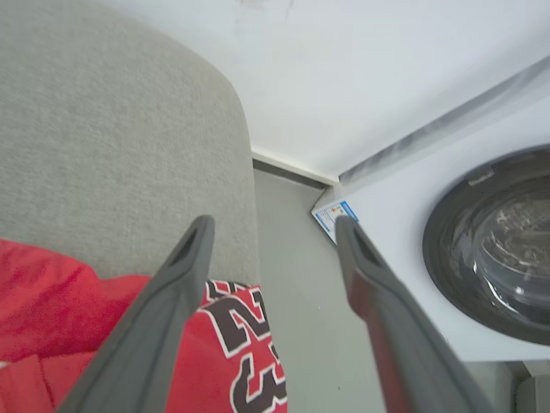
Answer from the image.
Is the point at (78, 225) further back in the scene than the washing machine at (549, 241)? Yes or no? no
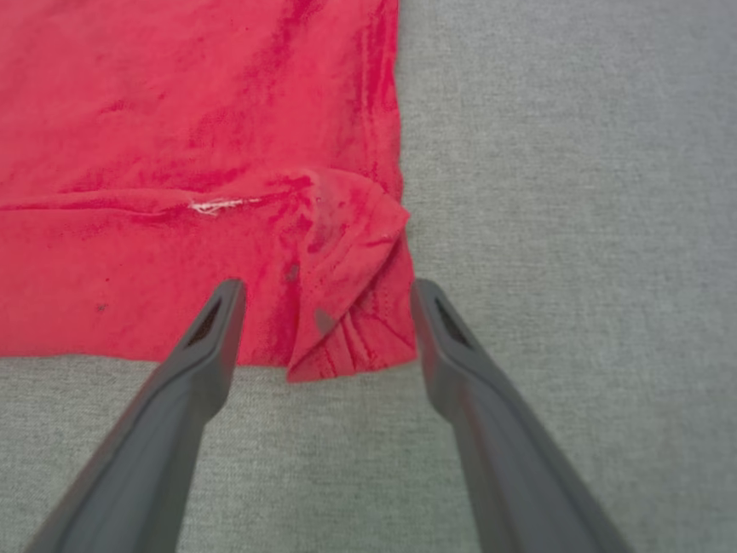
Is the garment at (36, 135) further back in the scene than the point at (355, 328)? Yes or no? yes
